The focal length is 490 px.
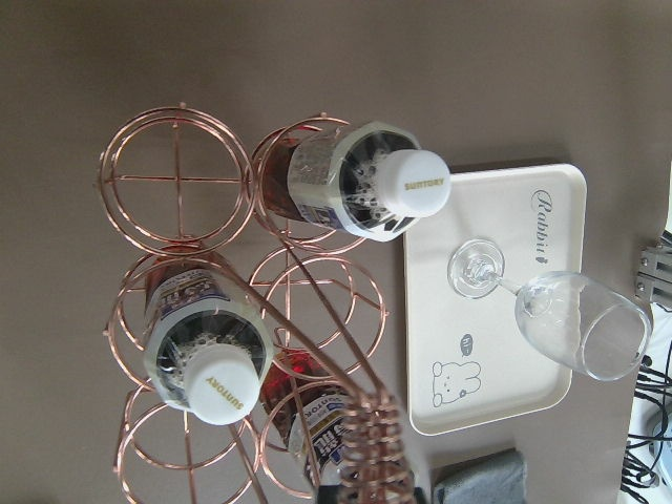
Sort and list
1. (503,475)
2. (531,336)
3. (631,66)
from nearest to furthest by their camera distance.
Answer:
(531,336) < (631,66) < (503,475)

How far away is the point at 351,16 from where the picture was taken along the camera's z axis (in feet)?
1.454

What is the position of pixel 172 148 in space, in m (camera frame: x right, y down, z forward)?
(-0.144, -0.094, 0.431)

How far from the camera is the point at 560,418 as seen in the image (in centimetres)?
63.9

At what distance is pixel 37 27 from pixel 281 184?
0.799 ft

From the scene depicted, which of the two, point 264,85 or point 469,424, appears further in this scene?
point 469,424

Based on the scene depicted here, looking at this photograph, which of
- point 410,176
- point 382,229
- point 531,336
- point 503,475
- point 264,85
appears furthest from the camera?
point 503,475

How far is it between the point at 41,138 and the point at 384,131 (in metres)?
0.308

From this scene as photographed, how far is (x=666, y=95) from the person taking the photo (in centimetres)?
55.6

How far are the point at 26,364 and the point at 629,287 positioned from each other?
26.51 inches

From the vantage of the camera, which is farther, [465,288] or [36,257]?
[465,288]

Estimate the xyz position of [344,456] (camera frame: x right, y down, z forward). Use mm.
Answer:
(4, 91, 222)

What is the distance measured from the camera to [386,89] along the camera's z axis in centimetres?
46.8

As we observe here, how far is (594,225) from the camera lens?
57.4cm

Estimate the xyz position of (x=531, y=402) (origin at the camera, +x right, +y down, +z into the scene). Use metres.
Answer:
(0.247, 0.187, 0.617)

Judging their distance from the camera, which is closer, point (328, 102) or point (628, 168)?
point (328, 102)

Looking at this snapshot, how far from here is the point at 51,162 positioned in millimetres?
407

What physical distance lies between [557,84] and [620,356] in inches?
11.65

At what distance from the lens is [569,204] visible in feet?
1.823

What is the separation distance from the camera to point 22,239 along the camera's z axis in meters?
0.415

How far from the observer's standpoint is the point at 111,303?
17.65 inches

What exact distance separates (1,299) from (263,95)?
29.0 centimetres

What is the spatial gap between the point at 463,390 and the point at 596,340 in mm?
242
